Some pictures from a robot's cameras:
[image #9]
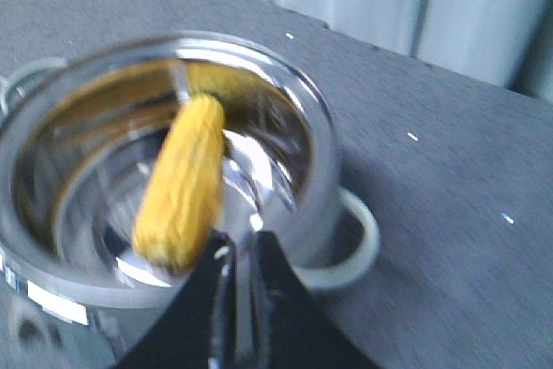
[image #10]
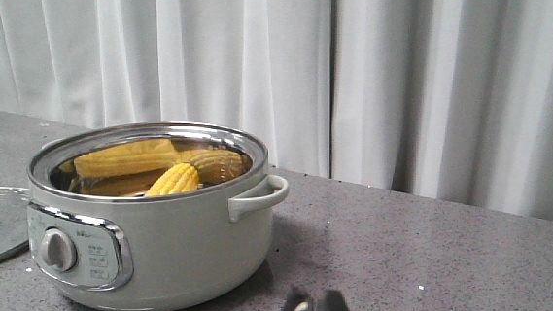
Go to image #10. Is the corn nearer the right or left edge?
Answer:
left
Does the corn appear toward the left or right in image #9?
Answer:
left
